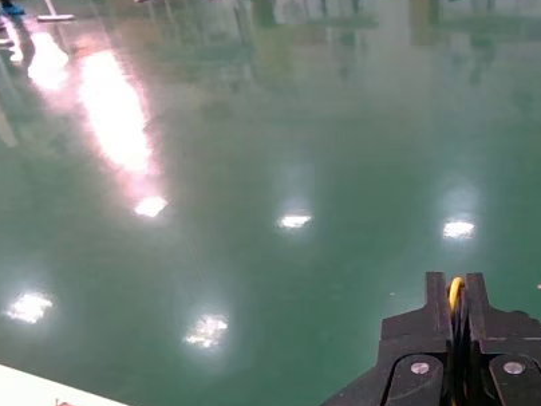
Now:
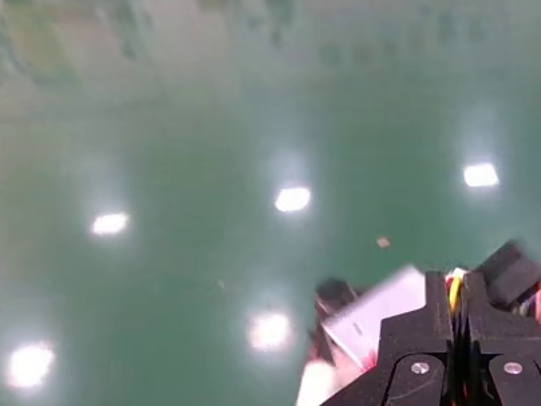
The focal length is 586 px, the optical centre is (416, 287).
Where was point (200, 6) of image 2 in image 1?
[412, 41]
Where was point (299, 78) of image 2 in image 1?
[489, 118]
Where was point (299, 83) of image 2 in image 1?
[488, 123]
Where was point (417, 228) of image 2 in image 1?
out of view
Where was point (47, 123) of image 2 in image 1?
[272, 129]
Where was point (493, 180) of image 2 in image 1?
out of view
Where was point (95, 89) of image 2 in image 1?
[314, 104]
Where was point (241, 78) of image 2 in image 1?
[437, 111]
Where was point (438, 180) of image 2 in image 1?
out of view
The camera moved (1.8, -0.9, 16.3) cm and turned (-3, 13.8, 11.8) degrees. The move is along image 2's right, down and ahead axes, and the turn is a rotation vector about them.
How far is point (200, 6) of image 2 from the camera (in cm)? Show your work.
Same point in image 1: (412, 41)
Lens distortion: small
Without the rotation = (412, 41) rotated by (3, -13.8, -11.8) degrees = (209, 14)
Shift in x = 209 - 200 = 9 px, too small to triangulate
Depth: about 401.9 cm
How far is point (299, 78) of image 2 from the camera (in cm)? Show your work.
Same point in image 1: (489, 118)
Lens distortion: small
Without the rotation = (489, 118) rotated by (3, -13.8, -11.8) degrees = (308, 86)
Shift in x = 308 - 299 = 9 px, too small to triangulate
Depth: about 297.6 cm
